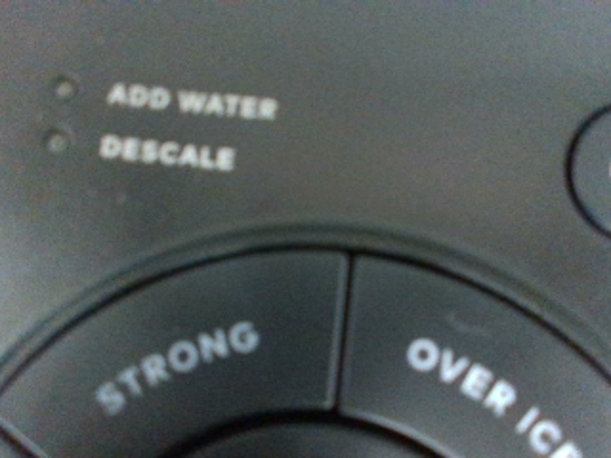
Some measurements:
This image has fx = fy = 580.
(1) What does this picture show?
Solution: It shows a blurry close-up of a dark appliance control panel with white-lettered labels, small indicator lights and curved buttons.
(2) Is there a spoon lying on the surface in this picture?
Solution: No, there is no spoon in view.
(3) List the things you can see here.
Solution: Dark panel, curved buttons, indicator lights, white lettering
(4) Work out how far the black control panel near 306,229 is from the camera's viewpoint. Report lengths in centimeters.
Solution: 5.0 centimetres.
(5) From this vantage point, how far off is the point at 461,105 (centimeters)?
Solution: 5.1 centimetres.
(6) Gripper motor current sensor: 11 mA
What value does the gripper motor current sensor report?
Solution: The gripper motor current sensor reports 11 mA.
